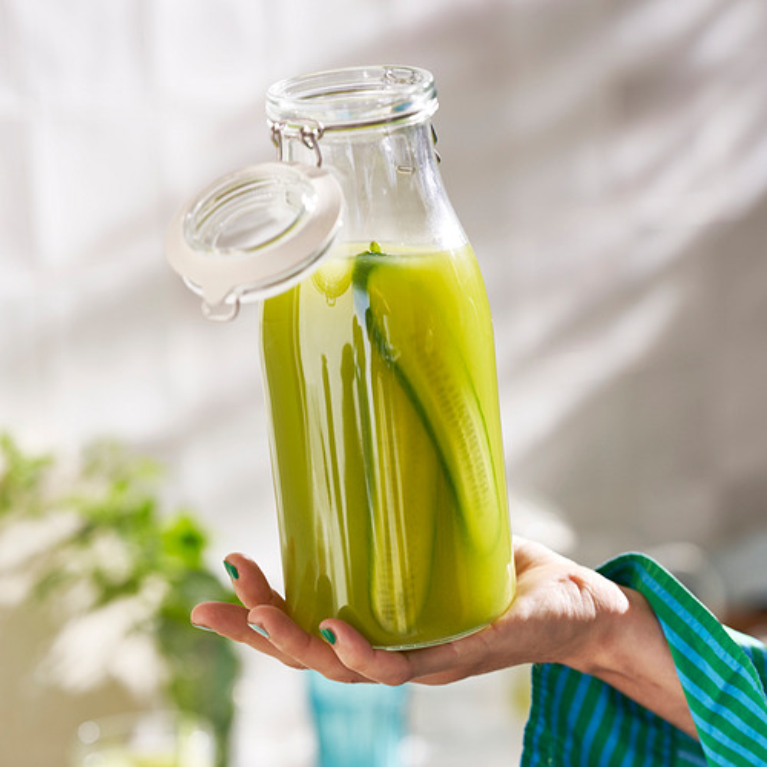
The photo places the spot at (441, 571) at a depth of 74.6 cm.
The direct distance between the glass bottle jar at (384, 379) and the cucumber spear in liquid at (433, 388) works out to 2.1 cm.
The z-distance from the camera to the glass bottle jar at (384, 379) is 72.5 cm.
The camera is separated from the glass lid at (253, 233) by 73.4 cm.
The segment joining the spot at (304, 355) and the glass lid at (253, 233) has a length of 5.5 cm.
Between the spot at (304, 355) and the spot at (669, 622), the lens is nearest to the spot at (304, 355).
The range from the camera to the cucumber spear in liquid at (433, 388) is 72.8 cm.
